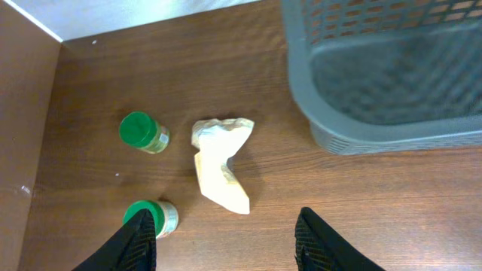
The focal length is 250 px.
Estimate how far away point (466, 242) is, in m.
0.381
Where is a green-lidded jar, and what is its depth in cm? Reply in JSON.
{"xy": [144, 135], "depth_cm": 45.4}
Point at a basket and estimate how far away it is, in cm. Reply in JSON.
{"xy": [385, 55], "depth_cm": 46.9}
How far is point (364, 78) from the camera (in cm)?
46.6
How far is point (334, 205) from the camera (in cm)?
43.3
